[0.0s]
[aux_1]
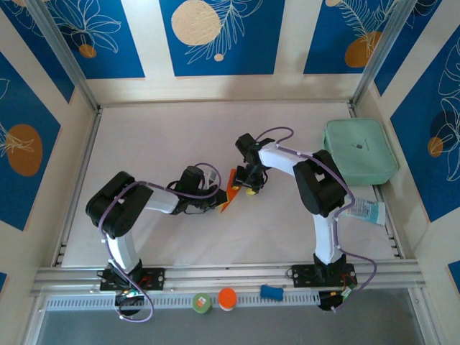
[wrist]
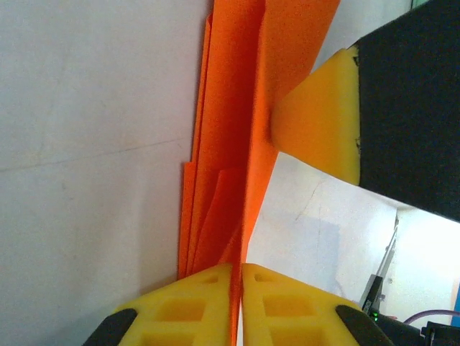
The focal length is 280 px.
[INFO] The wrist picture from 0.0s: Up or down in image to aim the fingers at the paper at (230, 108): up
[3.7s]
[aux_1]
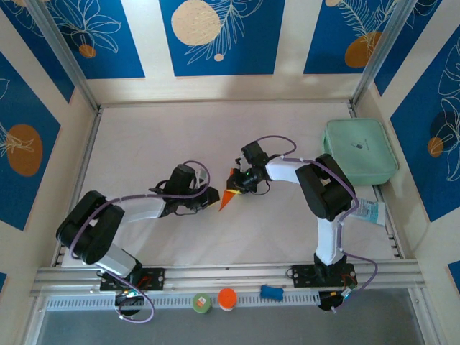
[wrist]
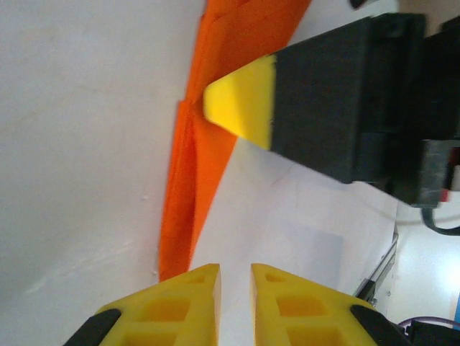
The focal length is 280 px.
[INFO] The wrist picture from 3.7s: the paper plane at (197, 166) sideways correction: left by 2 centimeters
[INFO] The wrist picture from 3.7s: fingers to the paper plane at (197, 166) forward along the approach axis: 5 centimeters
